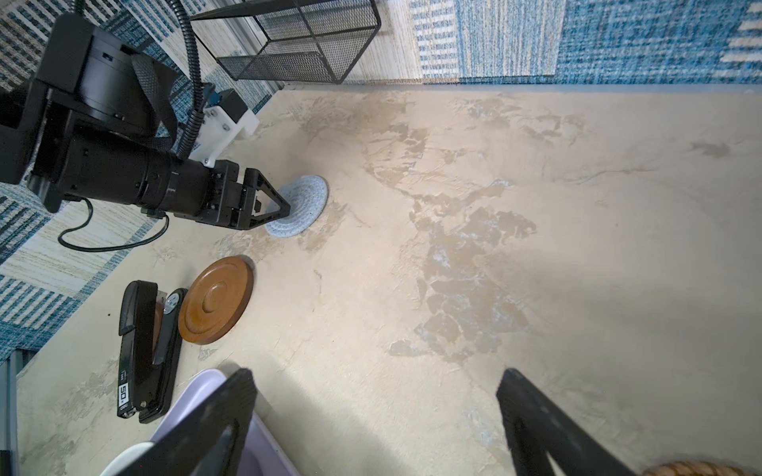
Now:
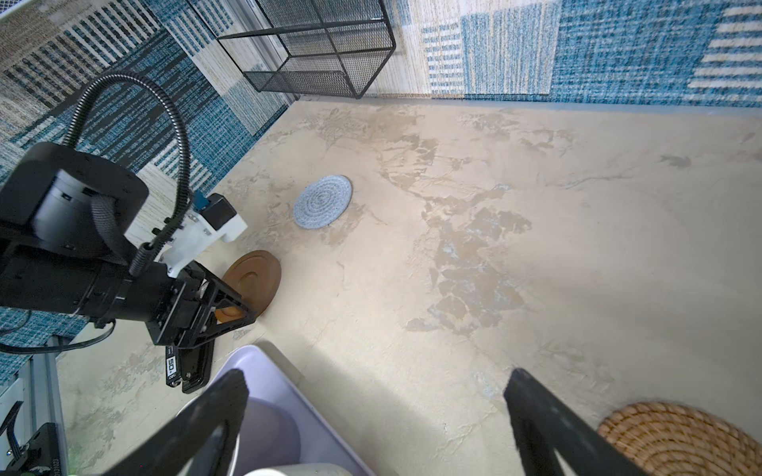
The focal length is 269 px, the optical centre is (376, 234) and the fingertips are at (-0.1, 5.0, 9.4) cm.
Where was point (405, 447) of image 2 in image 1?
out of view
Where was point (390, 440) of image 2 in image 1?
out of view
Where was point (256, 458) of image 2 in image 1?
out of view
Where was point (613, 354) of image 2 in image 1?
[640, 393]
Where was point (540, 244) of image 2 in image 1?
[547, 251]
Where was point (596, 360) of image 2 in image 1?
[620, 400]
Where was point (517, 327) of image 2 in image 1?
[520, 354]
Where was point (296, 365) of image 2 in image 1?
[264, 394]
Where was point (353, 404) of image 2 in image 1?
[326, 444]
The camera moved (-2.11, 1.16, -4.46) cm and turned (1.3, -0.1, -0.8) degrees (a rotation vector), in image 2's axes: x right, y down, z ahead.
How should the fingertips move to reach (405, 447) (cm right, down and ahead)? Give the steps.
Match in image 1: out of view, so can't triangulate
Depth: about 23.0 cm
Right of the camera: about 2.5 cm
Down from the camera: about 17.1 cm
From the fingertips = (right, down, depth) - fingertips = (2.5, 17.1, 23.0) - (-0.1, 5.0, 9.4) = (2.6, 12.1, 13.6) cm
Between the fingers? no
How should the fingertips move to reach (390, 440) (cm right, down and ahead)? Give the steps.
Match in image 1: out of view, so can't triangulate
Depth: about 23.6 cm
Right of the camera: about 1.2 cm
Down from the camera: about 17.0 cm
From the fingertips = (right, down, depth) - fingertips = (1.2, 17.0, 23.6) - (-0.1, 5.0, 9.4) = (1.3, 12.0, 14.2) cm
Between the fingers? no
